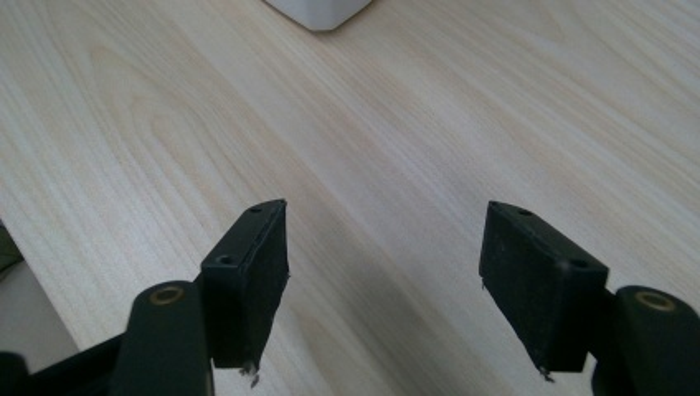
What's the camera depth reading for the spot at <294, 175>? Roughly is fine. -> Roughly 0.15 meters.
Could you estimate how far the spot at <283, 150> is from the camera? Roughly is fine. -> Roughly 0.15 meters.
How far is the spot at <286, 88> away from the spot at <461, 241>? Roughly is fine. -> Roughly 0.10 meters.
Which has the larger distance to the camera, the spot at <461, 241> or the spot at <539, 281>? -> The spot at <461, 241>.
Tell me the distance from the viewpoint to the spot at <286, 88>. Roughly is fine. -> Roughly 0.16 meters.
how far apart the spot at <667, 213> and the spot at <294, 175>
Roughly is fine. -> Roughly 0.15 meters.
